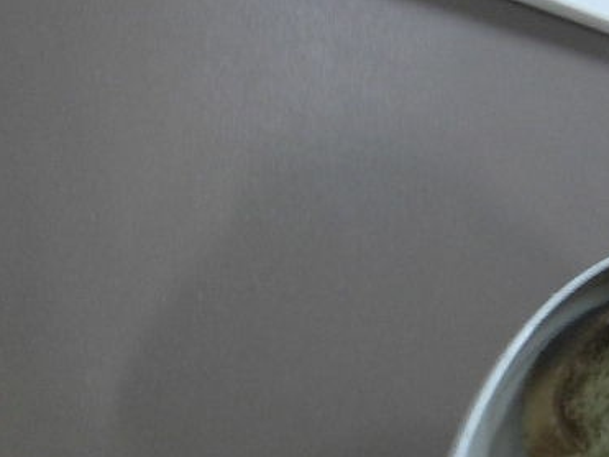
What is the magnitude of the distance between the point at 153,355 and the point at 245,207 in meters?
0.06

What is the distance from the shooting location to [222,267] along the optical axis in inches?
9.69

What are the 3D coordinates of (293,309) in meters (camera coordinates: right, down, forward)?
(-0.004, 0.027, 0.251)

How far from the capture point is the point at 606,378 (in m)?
0.16

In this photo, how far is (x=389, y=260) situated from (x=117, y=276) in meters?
0.09

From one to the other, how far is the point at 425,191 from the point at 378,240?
0.03m

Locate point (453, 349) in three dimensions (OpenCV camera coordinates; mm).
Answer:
(54, 43, 271)

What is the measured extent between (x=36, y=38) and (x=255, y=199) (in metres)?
0.08

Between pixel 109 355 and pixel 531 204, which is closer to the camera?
pixel 109 355

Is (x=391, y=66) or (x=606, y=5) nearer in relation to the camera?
(x=391, y=66)

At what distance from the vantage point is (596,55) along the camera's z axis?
1.124ft

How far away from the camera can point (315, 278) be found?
25.8cm

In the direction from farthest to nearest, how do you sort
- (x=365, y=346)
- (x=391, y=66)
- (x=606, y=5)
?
(x=606, y=5) > (x=391, y=66) > (x=365, y=346)

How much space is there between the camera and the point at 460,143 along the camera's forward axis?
0.30 meters

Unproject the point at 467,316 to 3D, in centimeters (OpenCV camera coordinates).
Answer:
(6.0, 3.2, 27.7)

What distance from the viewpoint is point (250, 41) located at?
10.73 inches

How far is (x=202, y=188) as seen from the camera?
25.1cm

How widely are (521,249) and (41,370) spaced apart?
179mm

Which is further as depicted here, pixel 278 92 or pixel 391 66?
pixel 391 66

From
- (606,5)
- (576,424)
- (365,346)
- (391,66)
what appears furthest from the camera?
(606,5)

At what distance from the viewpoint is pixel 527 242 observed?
298mm

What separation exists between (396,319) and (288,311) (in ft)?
0.13

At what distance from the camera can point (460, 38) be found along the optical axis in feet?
1.02
